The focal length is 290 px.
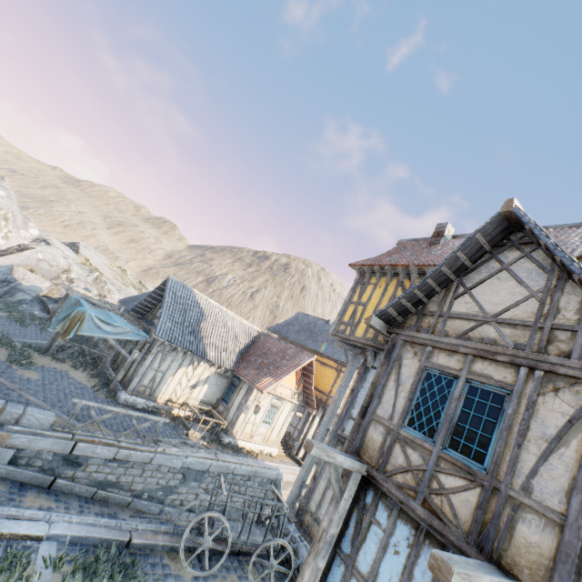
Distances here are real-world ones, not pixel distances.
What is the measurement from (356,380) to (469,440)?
5.69m

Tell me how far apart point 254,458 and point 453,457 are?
1330cm

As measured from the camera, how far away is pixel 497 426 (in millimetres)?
4605

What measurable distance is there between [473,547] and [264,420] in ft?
46.6

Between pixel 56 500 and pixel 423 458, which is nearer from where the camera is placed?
pixel 423 458

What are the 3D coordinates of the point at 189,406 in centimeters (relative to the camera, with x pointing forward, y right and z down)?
(1482, -516, 590)

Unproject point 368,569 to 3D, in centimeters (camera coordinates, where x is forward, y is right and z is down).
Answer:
(511, 137, 490)

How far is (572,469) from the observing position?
3764mm

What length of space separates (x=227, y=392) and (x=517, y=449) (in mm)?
15234

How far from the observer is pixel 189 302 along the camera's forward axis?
55.3 ft

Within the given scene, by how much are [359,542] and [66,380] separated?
13587mm

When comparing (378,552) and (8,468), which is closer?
(378,552)

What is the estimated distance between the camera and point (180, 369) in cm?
1565

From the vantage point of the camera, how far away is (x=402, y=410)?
594 cm

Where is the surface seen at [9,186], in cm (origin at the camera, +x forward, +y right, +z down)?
(2270, -2196, -812)

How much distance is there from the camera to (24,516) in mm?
5887

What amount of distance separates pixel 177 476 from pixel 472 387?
38.4 ft

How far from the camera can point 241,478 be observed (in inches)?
550

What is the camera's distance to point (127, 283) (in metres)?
37.0

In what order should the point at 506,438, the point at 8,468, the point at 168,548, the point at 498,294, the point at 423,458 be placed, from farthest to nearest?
the point at 8,468
the point at 168,548
the point at 498,294
the point at 423,458
the point at 506,438

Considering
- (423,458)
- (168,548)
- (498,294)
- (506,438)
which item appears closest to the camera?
(506,438)

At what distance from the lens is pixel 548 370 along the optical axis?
445 cm

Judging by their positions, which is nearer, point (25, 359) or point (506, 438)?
point (506, 438)
